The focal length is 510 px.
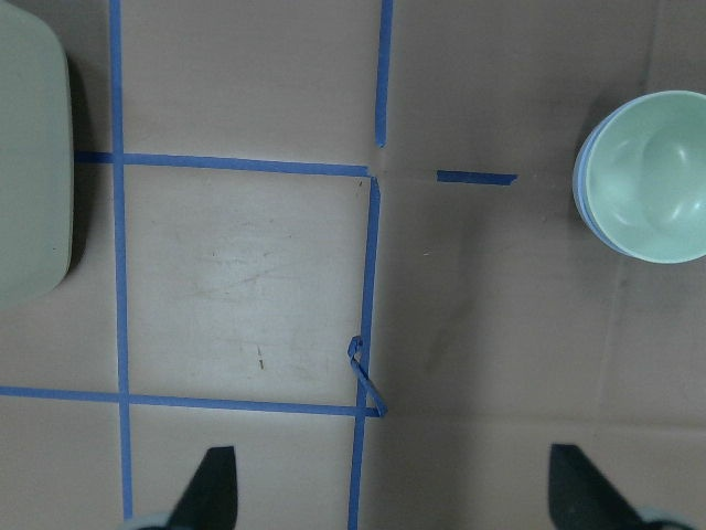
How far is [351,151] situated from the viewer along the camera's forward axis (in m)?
0.47

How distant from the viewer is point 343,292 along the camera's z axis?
49.3cm

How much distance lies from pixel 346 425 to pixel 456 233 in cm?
22.2

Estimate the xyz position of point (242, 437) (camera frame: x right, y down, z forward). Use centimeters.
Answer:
(-11.8, 17.8, 52.2)

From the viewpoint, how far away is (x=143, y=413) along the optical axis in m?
0.52

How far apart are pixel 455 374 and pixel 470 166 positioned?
0.20 meters

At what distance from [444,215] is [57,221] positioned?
1.146 feet

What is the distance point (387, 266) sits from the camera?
0.49 meters

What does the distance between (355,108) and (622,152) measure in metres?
0.24

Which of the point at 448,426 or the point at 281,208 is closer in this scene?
the point at 281,208

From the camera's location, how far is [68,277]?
49.2 cm

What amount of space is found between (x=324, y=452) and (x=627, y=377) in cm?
31.3

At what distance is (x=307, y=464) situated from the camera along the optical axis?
1.730 feet

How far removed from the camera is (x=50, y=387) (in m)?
0.51

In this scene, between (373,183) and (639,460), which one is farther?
(639,460)

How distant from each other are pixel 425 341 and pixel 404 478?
15.0cm

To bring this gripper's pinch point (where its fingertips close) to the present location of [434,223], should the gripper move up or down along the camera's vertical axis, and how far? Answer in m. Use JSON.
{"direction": "up", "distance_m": 0.097}

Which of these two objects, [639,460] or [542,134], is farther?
[639,460]

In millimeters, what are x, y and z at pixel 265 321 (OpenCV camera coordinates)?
(-90, 56, 498)

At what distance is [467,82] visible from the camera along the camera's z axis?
45.7 centimetres

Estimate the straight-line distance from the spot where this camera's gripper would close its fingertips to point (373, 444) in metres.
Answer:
0.38

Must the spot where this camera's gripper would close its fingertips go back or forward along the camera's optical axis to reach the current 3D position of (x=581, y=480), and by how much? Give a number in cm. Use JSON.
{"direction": "back", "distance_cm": 3.6}

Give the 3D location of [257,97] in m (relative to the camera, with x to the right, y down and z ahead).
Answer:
(-0.090, -0.150, 0.460)

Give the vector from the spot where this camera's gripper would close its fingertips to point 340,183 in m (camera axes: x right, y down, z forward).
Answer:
(-0.028, -0.133, 0.313)

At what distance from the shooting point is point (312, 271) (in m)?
0.49
